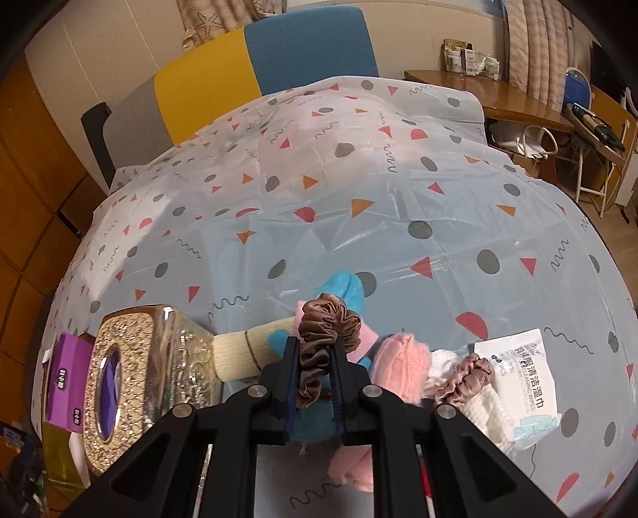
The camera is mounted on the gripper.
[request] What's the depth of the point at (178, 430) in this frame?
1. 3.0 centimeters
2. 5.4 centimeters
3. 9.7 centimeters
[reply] 2
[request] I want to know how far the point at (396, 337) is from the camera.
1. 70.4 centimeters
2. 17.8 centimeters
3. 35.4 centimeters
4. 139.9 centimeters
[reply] 2
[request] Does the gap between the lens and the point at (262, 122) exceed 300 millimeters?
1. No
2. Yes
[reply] 2
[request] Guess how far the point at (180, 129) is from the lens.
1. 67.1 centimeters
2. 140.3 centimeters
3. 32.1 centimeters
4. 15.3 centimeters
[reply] 1
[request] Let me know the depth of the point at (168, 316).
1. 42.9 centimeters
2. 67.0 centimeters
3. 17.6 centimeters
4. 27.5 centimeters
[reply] 3
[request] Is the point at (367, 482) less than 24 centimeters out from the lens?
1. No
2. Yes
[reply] 2
